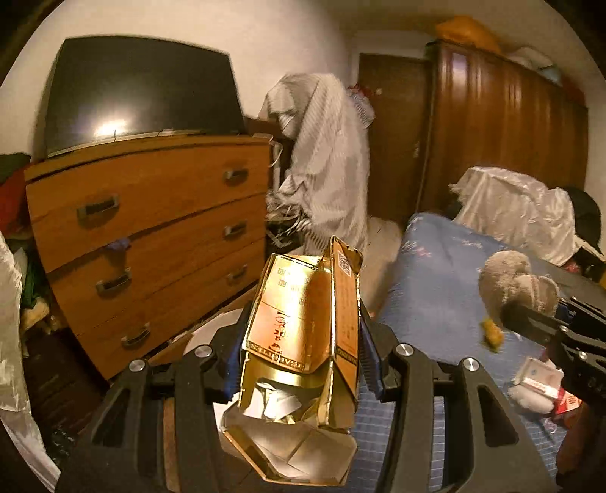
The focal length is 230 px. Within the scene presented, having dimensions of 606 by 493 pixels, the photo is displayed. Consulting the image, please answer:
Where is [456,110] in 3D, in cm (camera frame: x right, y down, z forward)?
(135.9, -121.8, 147.2)

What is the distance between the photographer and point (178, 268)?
579mm

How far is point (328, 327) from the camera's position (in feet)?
0.290

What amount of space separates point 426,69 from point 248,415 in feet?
9.776

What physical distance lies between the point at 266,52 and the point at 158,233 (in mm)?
1260

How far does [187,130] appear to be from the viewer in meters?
0.659

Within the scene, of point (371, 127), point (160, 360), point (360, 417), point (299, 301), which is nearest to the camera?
point (299, 301)

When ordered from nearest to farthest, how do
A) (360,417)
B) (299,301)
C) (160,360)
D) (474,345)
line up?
(299,301), (360,417), (474,345), (160,360)

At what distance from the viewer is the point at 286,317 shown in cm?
9.7

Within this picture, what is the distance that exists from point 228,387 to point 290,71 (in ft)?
5.753

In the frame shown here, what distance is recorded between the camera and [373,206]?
2.643 metres

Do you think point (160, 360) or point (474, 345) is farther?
point (160, 360)

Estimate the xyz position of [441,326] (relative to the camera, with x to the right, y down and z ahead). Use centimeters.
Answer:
(28.9, 16.5, 40.2)

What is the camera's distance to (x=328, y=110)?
119.5 centimetres

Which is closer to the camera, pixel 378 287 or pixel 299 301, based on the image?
pixel 299 301

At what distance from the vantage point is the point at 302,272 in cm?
11.8

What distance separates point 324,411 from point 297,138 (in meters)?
1.360

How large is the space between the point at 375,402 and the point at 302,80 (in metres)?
1.556

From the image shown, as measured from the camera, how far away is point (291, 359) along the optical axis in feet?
0.281

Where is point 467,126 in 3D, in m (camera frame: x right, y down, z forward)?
(1.447, -1.075, 1.475)

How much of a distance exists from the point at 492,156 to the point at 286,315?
2.314 m

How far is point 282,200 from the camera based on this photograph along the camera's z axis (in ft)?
3.702

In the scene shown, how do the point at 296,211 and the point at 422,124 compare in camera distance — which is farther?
the point at 422,124
